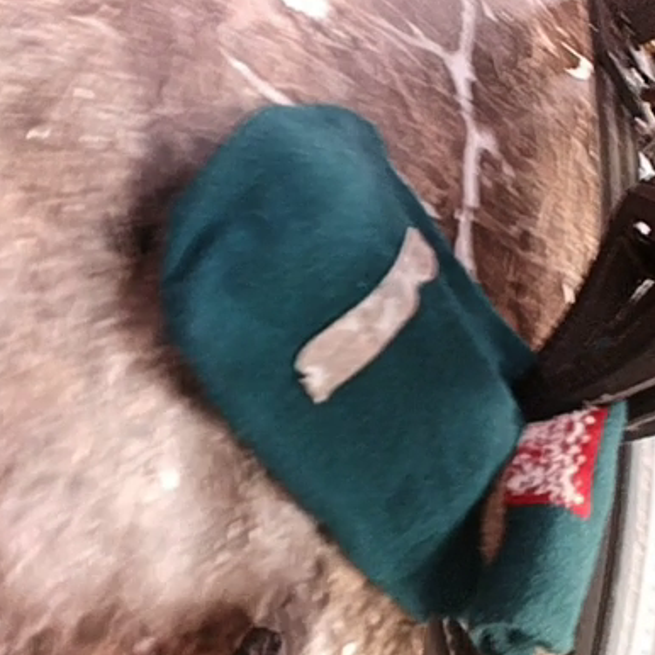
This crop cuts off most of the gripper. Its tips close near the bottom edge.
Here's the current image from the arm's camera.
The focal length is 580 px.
What's the horizontal offset of the fabric at (328, 319) from the tool tip in this view?
Answer: For the fabric at (328, 319): 0.2 in left.
How much does the wrist need to advance for the fingertips to be even with the fabric at (328, 319)?
Answer: 1.2 in.
Report the fabric at (328, 319)'s offset above or below the gripper's aim line in the gripper's own frame.
Answer: About 1.8 in up.
